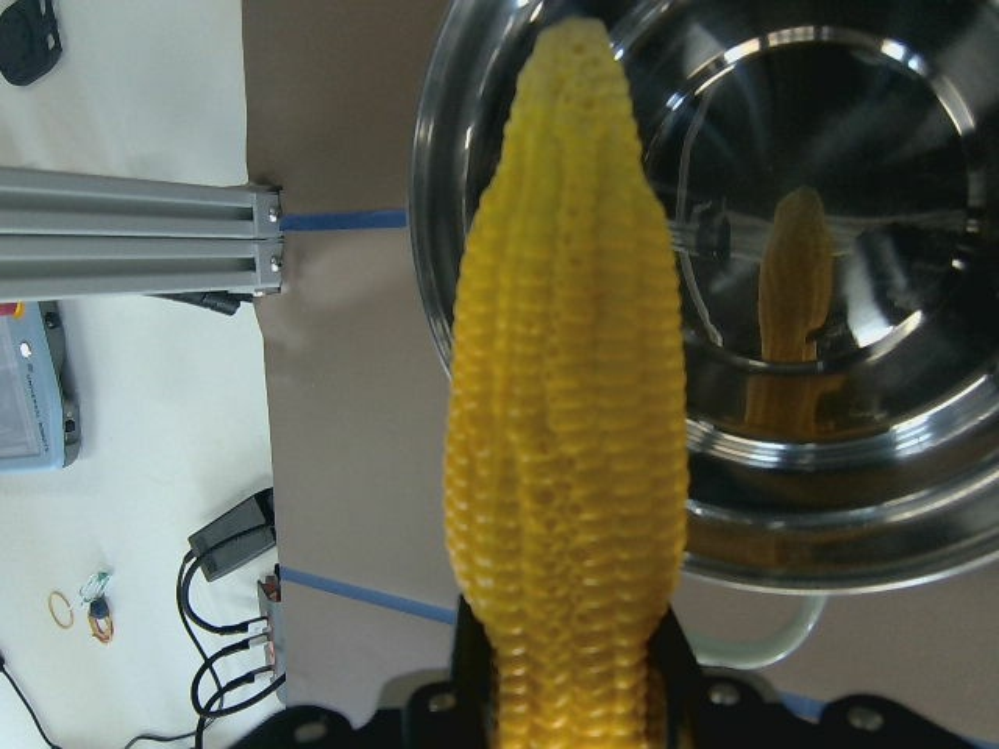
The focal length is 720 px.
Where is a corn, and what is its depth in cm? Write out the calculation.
Position in the image: (567, 420)
Edge pixels: (453, 383), (684, 383)
Span in the image = 684 − 453 = 231 px
Physical span ≈ 4.3 cm
Distance = focal length × physical span ÷ span in the image = 720 × 4.3 ÷ 231 = 13.4 cm
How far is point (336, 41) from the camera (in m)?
0.430
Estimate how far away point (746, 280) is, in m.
0.309
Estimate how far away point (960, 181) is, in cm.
26.5
